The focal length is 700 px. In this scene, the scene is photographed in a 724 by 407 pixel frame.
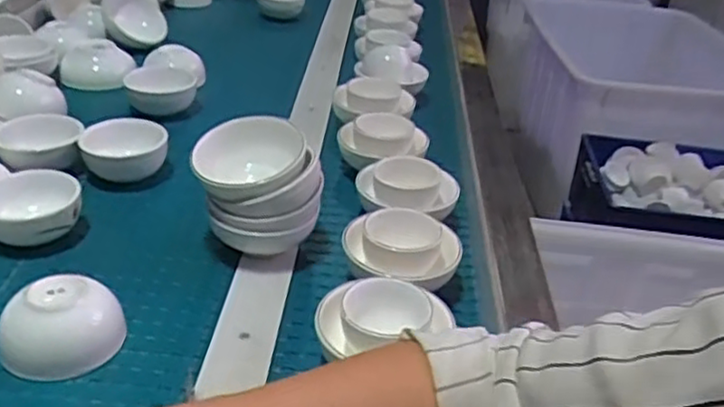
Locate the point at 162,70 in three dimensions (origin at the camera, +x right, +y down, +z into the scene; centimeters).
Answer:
(-29.3, -19.5, 103.1)

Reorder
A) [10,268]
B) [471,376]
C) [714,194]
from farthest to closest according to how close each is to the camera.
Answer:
1. [714,194]
2. [10,268]
3. [471,376]

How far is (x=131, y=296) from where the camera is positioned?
66.7 cm

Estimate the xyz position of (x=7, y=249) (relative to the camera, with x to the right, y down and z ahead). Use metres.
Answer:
(-0.356, 0.046, 0.705)

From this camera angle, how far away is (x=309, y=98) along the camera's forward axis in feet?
3.515

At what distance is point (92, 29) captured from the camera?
1163 mm

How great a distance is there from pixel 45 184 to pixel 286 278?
274mm

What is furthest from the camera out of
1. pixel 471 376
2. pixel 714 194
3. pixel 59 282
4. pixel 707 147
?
pixel 707 147

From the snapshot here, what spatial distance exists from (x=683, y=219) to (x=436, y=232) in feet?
3.695

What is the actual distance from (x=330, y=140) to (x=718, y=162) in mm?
1339

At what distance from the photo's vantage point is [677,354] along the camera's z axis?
257 millimetres

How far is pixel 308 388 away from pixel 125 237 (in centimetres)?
46.3

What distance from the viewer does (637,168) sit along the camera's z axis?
1.745m

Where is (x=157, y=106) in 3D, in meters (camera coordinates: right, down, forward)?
(-0.279, -0.133, 0.956)

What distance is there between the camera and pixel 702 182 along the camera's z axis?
1.745m

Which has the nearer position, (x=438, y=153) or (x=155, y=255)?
(x=155, y=255)

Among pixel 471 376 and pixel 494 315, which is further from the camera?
pixel 494 315

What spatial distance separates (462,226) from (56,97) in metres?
0.546

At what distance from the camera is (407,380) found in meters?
0.346

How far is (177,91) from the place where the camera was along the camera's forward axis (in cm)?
94.6

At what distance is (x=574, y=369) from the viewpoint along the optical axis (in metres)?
0.304

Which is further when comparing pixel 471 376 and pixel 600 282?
pixel 600 282

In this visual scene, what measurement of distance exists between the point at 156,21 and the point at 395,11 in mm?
420
